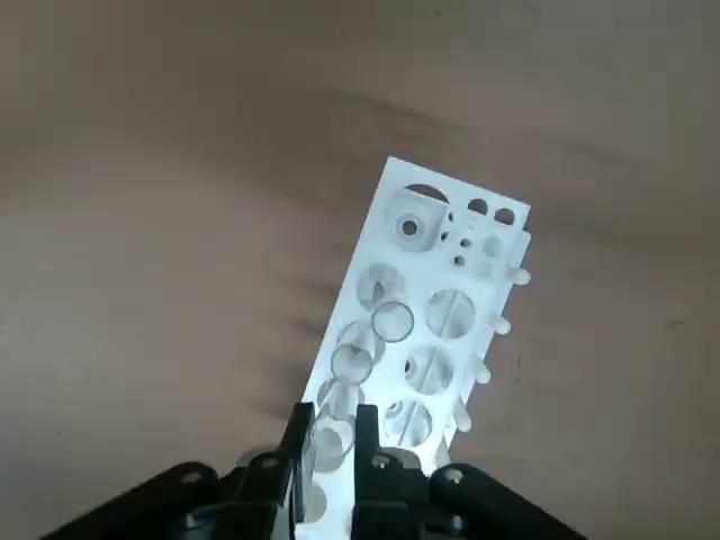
Prompt: Which is closest to the camera between pixel [19, 413] and the test tubes at [392, 320]?
Response: test tubes at [392, 320]

Prompt: Pixel [464, 482] — depth in meters? Round it. Just the number.
Response: 0.10

Prompt: Please tell me the depth of pixel [54, 167] as seen from the camera. Answer in meters. Round it. Just the number.
Response: 0.30

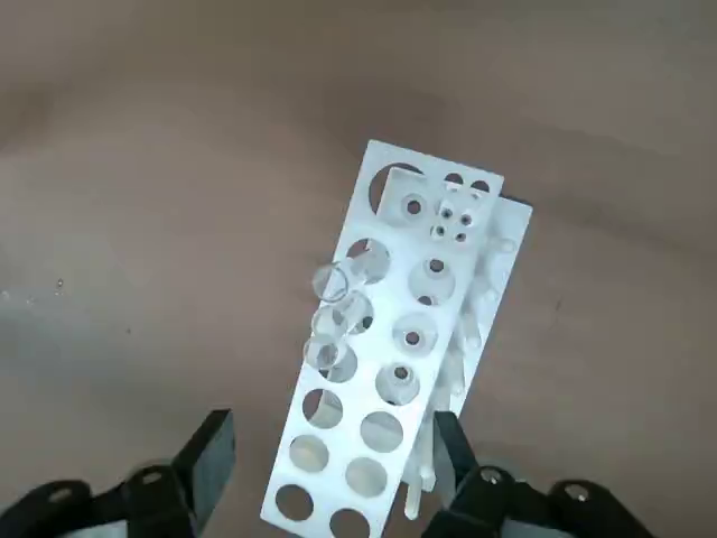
Prompt: Which is closest to the camera between the rack at [394, 298] and pixel [136, 49]?
Response: rack at [394, 298]

Prompt: Pixel [17, 278] — depth in meters? Round it. Just the number.
Response: 0.38

Prompt: Please tell me the depth of pixel [30, 314] as seen from the camera. Answer in meters. Round it. Just the number.
Response: 0.38

